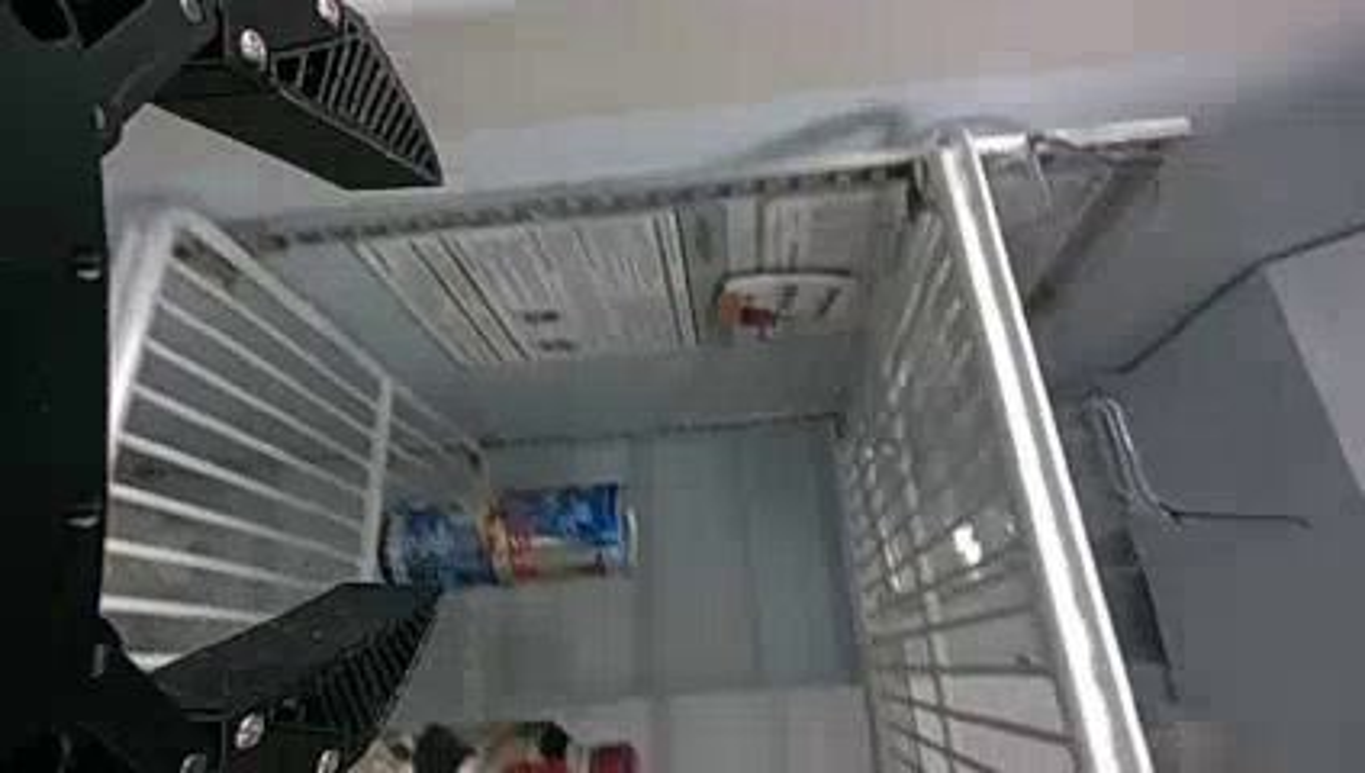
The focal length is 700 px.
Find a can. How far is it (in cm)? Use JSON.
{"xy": [561, 539], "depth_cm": 36.2}
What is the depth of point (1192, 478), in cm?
42.4
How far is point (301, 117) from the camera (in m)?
0.13
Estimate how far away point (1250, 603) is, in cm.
38.1
